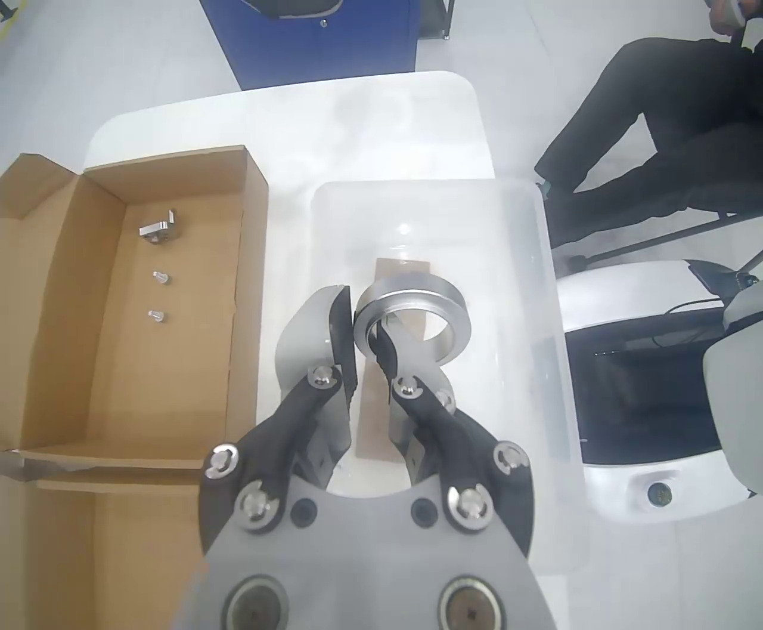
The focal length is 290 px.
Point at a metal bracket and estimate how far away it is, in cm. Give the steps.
Pixel: (160, 227)
Endpoints: (145, 239), (175, 221)
Size in the image = sqrt((175 - 145)^2 + (239 - 221)^2) = 35 px
Physical size: about 4.3 cm
Depth = focal length * physical size / size in the image = 290 * 4.3 / 35 = 35.6 cm
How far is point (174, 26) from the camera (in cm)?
152.8
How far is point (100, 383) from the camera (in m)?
0.31
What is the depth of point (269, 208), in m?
0.36
